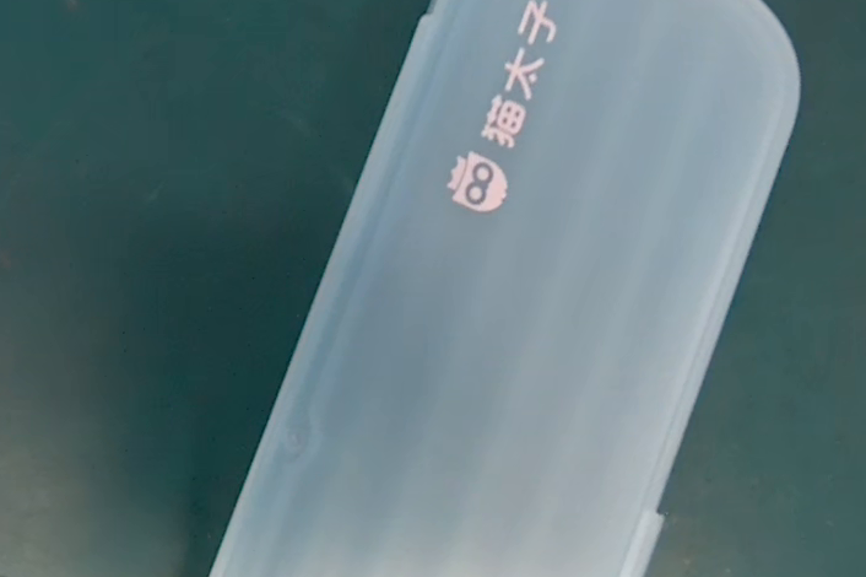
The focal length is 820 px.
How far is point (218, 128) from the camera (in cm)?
15.8
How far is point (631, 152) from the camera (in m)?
0.164
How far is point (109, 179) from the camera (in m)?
0.156
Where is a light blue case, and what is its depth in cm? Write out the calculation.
Pixel: (442, 532)
Edges: (274, 408), (649, 551)
Span in pixels = sqrt((649 - 274)**2 + (551 - 408)**2) = 401 px
Physical span ~ 8.3 cm
Distance from the camera = focal length * physical span / span in pixels = 820 * 8.3 / 401 = 17.0 cm
